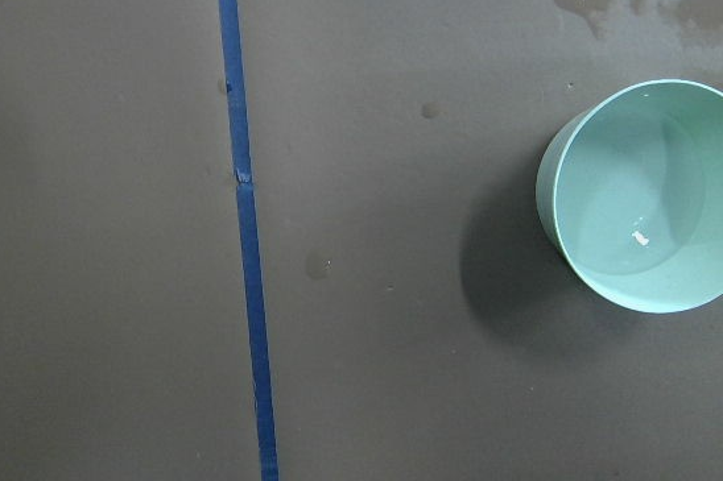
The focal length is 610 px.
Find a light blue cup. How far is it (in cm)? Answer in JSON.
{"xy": [631, 174], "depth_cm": 34.4}
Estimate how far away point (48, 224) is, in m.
0.331
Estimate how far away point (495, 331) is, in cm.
35.2
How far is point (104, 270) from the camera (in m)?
0.335
